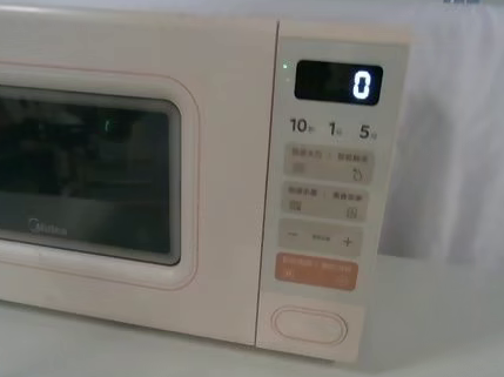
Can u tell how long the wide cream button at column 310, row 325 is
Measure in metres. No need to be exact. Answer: The true length of the wide cream button at column 310, row 325, not its pixel size, is 0.06 m.
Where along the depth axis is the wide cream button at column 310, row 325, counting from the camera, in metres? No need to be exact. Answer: The wide cream button at column 310, row 325 lies at roughly 0.35 m from the camera.
